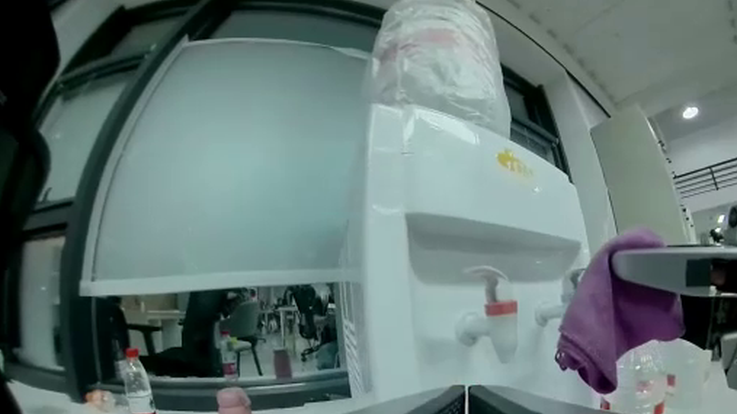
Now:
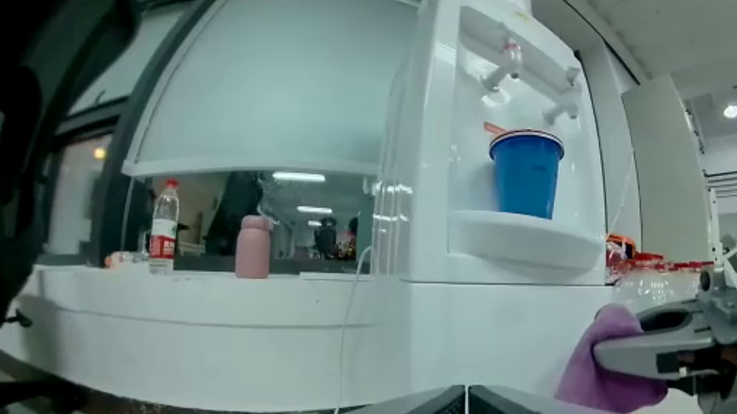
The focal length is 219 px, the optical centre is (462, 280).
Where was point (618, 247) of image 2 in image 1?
hidden
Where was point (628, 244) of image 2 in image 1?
hidden
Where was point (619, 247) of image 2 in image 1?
hidden
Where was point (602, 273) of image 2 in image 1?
out of view
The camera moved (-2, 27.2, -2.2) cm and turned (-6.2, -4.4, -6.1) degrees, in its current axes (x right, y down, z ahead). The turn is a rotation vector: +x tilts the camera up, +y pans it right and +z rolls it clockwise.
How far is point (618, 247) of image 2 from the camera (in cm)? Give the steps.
Match in image 1: hidden, so can't triangulate
Estimated depth ≈ 111.3 cm
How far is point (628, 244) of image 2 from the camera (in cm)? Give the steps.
Match in image 1: hidden, so can't triangulate
Estimated depth ≈ 114.1 cm
